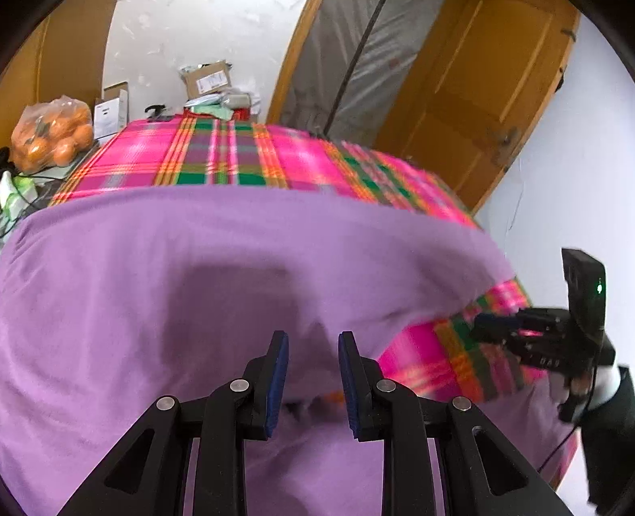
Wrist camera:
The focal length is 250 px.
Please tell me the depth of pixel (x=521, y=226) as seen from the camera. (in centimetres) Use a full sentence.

Measured from the camera, pixel (x=521, y=226) is 76.9 cm away.

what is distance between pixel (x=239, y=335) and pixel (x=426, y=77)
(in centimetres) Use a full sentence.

A string stretched from pixel (x=239, y=335) to pixel (x=426, y=77) would measure 167.6 cm.

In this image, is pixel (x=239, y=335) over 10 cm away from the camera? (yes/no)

Yes.

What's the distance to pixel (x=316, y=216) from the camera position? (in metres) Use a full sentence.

Looking through the camera, pixel (x=316, y=216) is about 0.264 m away.

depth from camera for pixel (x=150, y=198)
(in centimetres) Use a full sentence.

The z-distance from the camera to pixel (x=150, y=198) is 20.1 cm.

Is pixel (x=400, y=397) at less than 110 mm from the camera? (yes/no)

Yes.

